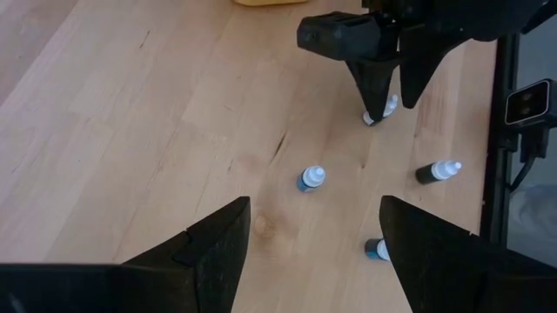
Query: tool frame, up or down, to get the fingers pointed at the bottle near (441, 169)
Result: down
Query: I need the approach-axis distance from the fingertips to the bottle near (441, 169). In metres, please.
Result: 0.150 metres
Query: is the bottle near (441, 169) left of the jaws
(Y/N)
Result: N
